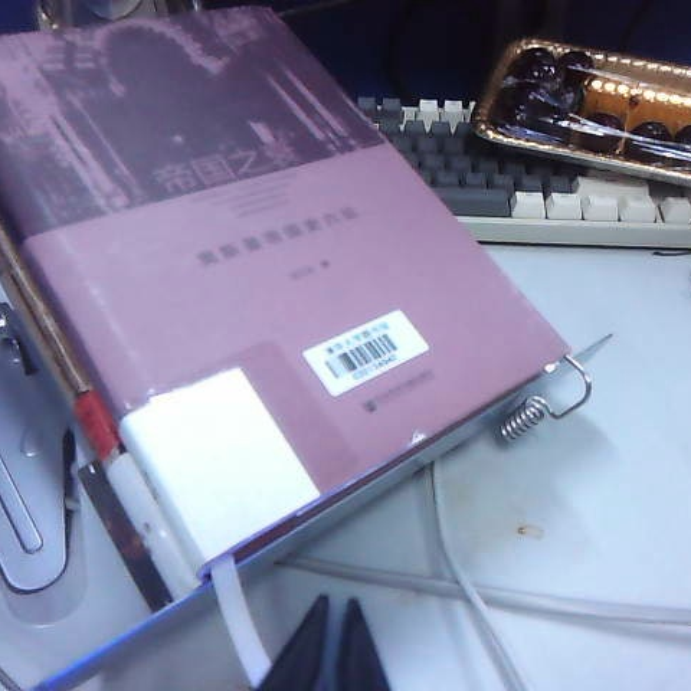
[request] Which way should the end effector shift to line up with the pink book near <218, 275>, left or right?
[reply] left
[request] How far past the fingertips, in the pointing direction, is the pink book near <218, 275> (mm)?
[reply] 130 mm
